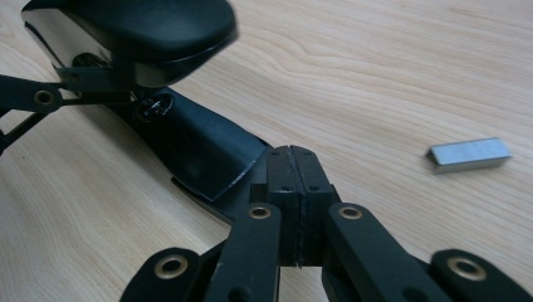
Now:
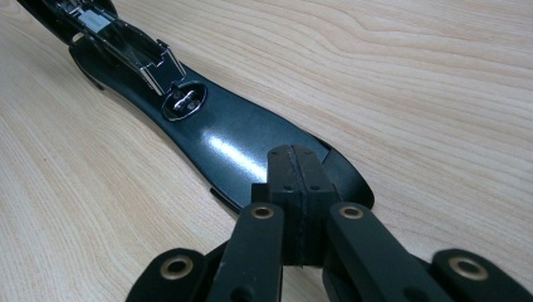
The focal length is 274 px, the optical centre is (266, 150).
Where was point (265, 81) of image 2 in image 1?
[223, 93]
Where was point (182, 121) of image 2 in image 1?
[151, 124]
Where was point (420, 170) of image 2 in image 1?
[337, 162]
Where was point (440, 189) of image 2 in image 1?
[350, 176]
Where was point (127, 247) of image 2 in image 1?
[97, 227]
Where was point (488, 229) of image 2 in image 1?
[380, 204]
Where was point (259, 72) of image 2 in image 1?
[219, 86]
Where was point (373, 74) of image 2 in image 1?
[310, 90]
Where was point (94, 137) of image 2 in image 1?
[71, 138]
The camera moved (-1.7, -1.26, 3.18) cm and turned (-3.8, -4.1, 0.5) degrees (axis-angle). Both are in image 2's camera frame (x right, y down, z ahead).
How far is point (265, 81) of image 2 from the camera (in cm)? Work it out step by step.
In image 1: (223, 93)
Lens distortion: small
Without the rotation = (223, 93) rotated by (3.8, 4.1, -0.5) degrees = (242, 75)
Disparity in x = 242 - 265 = -23 px
Pixels from centre = 242 - 266 = -24 px
Depth = (focal length * move right - pixels from centre * move ahead) / disparity = (274 * (-1.7) - (-24) * 3.18) / (-23) = (-465.8 - (-76.32)) / (-23) = -389.48 / (-23) = 16.9 cm
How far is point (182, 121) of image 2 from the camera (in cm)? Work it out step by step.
In image 1: (151, 124)
Lens distortion: small
Without the rotation = (151, 124) rotated by (3.8, 4.1, -0.5) degrees = (172, 107)
Disparity in y = 107 - 121 = -14 px
Pixels from centre = 107 - 150 = -43 px
Depth = (focal length * move down - pixels from centre * move ahead) / disparity = (274 * (-1.26) - (-43) * 3.18) / (-14) = (-345.24 - (-136.74)) / (-14) = -208.5 / (-14) = 14.9 cm
